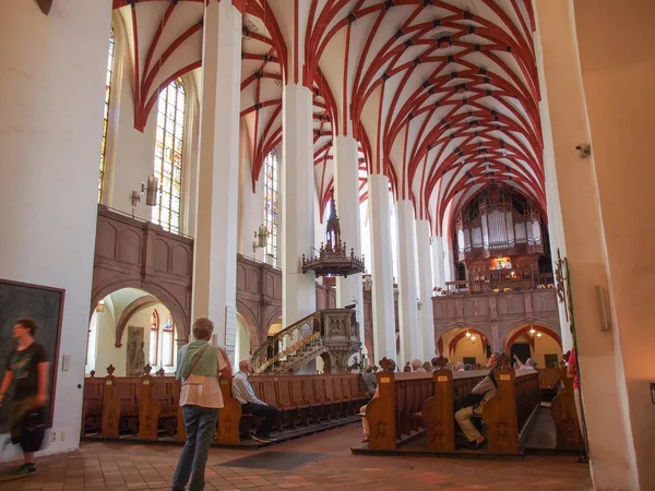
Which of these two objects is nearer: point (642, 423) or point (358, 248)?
point (642, 423)

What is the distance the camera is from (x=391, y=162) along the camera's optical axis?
90.9 feet

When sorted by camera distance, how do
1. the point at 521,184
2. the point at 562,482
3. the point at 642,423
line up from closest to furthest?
the point at 642,423 < the point at 562,482 < the point at 521,184

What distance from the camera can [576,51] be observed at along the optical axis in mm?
4973

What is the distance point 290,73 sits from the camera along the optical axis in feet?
55.2

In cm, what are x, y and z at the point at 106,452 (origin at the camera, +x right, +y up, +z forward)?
(-281, -263, 714)

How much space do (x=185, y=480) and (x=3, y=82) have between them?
18.8ft

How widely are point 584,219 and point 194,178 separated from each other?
53.8 feet

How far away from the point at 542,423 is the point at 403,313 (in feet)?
52.7

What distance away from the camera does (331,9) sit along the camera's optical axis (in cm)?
1756

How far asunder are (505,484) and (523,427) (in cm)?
362

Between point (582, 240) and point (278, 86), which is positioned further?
point (278, 86)

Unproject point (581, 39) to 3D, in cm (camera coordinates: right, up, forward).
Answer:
(213, 173, 472)

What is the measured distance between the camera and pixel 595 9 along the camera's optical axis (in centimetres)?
470

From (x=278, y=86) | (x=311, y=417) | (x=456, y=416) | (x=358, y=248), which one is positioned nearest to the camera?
(x=456, y=416)

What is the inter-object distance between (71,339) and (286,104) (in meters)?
10.8

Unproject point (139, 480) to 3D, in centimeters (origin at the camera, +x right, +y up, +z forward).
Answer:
(-174, -217, 518)

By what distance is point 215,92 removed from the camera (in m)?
12.0

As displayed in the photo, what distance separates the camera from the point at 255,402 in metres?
7.65

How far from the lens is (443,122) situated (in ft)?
94.1

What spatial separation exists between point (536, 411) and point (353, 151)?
11.6m

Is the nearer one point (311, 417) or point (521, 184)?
point (311, 417)

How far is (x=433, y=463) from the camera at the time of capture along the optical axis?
602 cm
